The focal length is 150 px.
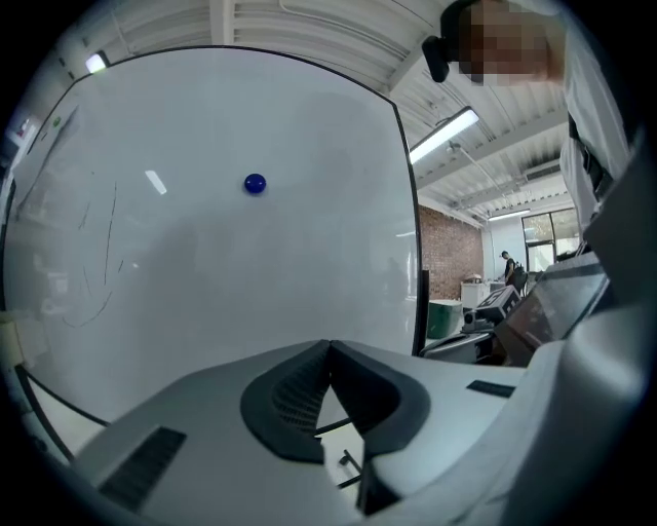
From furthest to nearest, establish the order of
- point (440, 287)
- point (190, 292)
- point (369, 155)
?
point (440, 287), point (369, 155), point (190, 292)

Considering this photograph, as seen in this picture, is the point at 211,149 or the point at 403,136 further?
the point at 403,136

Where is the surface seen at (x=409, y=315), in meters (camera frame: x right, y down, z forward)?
(0.206, 0.143, 0.363)

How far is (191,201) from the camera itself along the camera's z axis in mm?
186

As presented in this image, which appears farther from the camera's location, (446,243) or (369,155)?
(446,243)

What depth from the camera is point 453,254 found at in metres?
4.03

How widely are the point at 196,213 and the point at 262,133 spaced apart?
7.67 inches

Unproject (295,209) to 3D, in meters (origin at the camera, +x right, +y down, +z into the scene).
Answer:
(-0.059, -0.089, 0.257)

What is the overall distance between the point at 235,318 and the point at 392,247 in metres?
0.35

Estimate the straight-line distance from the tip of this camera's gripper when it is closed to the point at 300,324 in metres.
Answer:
0.16

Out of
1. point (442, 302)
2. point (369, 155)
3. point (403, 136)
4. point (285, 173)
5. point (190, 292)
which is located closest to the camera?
point (190, 292)

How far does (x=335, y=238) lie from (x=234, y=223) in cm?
17.3

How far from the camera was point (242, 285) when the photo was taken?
0.21m

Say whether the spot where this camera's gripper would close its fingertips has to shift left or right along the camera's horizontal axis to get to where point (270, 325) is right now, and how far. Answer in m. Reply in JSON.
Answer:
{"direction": "left", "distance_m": 0.102}

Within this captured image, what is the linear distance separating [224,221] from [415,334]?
0.50 metres

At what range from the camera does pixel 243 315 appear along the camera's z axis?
212 millimetres

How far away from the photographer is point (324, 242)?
0.28 m

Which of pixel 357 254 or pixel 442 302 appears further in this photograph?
pixel 442 302

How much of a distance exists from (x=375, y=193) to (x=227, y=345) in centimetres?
41.7

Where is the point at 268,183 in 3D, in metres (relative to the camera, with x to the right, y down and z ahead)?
(-0.104, -0.132, 0.239)

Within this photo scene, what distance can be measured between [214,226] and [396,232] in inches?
14.79

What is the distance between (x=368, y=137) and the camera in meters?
0.35

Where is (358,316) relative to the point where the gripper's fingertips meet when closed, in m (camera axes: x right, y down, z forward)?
(0.051, 0.059, 0.187)

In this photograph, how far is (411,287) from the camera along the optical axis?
0.37 m

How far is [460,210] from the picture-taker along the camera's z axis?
13.996 ft

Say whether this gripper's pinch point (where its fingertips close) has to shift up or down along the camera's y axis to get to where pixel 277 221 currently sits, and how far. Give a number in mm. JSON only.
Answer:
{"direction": "up", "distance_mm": 118}

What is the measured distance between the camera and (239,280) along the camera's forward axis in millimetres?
214
